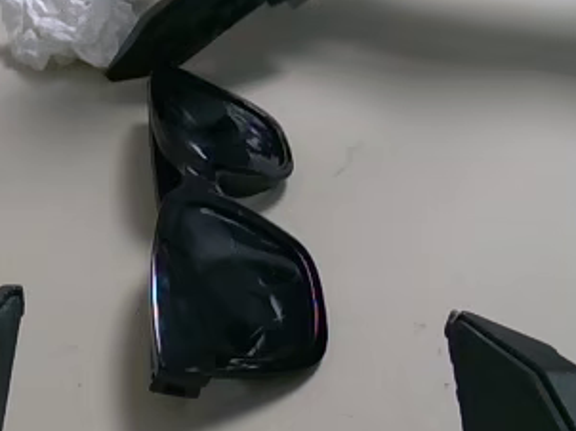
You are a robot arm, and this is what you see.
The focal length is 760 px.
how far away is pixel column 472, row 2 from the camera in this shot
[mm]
I'd say 387 mm.
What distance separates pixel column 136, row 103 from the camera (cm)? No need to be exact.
It's roughly 31 cm from the lens.
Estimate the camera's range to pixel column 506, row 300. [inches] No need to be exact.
It's roughly 10 in from the lens.
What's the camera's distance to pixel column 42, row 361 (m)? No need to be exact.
It's about 0.21 m away.
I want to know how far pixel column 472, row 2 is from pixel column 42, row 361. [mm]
Estimated: 277 mm.
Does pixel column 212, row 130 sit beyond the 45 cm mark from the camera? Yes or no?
No
